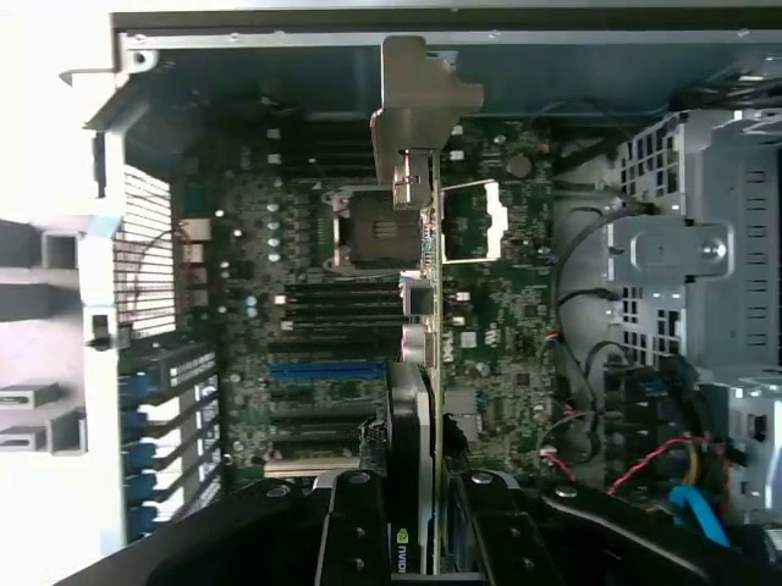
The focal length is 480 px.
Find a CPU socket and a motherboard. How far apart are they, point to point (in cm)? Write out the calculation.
CPU socket: at (375, 237), depth ≈ 40.3 cm
Motherboard: at (308, 261), depth ≈ 39.9 cm
Offset across the image ≈ 5.9 cm
Depth offset = 40.3 − 39.9 = 0.4 cm
Total distance = √(offset across the image² + depth offset²) = √(5.9² + 0.4²) = 5.9 cm
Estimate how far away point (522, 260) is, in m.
0.407
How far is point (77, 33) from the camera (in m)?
0.248
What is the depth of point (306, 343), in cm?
40.4
